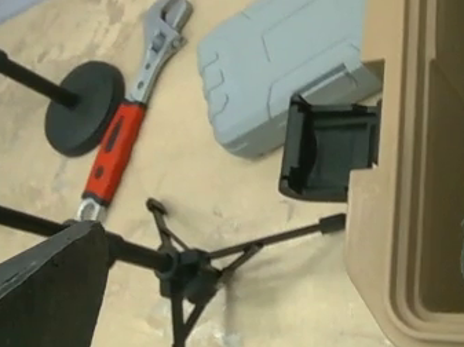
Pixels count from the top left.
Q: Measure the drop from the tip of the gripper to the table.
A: 256 millimeters
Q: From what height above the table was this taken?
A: 380 millimeters
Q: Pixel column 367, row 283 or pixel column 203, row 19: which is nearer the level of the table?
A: pixel column 203, row 19
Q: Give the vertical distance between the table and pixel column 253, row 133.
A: 39 millimeters
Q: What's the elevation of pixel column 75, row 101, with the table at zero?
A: 21 millimeters
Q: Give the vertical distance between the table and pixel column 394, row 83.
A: 174 millimeters
